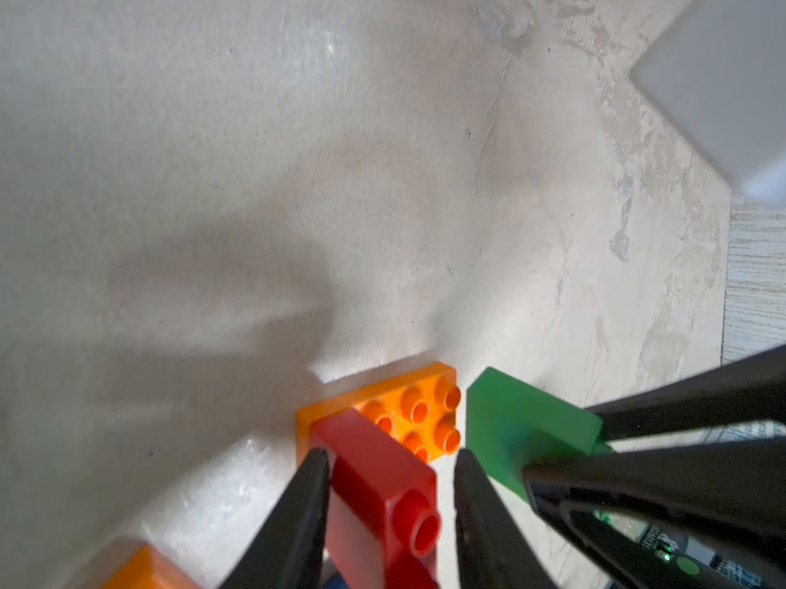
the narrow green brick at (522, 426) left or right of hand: Right.
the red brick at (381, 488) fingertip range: 1.5 centimetres.
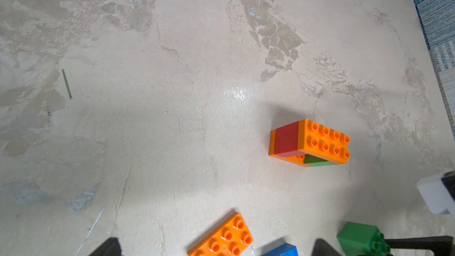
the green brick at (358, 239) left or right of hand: Right.
